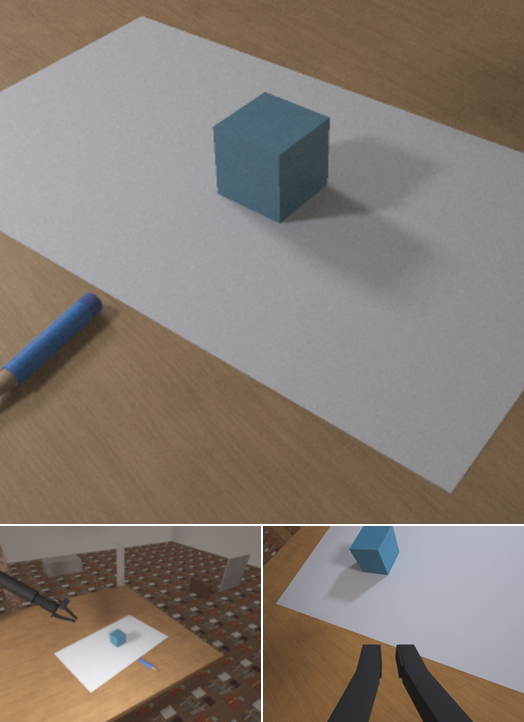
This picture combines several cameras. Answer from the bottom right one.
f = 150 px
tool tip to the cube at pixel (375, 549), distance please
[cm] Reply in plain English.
From the end effector fingertips to the cube at pixel (375, 549) it is 18.5 centimetres.
